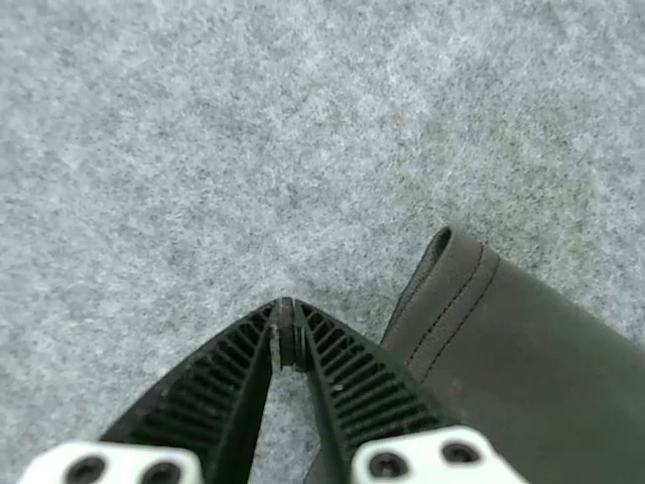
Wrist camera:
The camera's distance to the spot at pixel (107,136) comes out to 13.2 centimetres.
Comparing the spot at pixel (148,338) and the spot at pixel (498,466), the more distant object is the spot at pixel (148,338).
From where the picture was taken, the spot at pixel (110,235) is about 13.4 centimetres away.
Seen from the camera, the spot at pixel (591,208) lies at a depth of 15.6 centimetres.
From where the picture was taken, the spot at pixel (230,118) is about 13.7 centimetres away.
